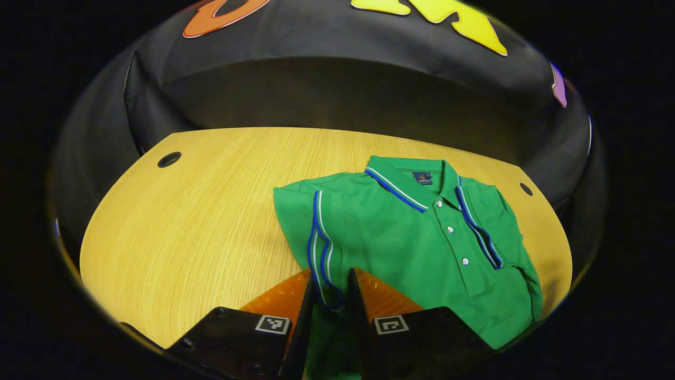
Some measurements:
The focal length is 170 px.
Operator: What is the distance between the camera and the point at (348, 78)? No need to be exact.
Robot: 9 inches
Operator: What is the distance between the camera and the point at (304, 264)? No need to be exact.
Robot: 6 inches
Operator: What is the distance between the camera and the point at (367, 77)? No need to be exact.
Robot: 9 inches
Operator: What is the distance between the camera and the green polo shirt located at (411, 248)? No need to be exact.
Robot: 6 inches
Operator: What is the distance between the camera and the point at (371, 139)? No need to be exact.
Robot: 13 inches
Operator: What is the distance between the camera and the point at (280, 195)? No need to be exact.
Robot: 7 inches
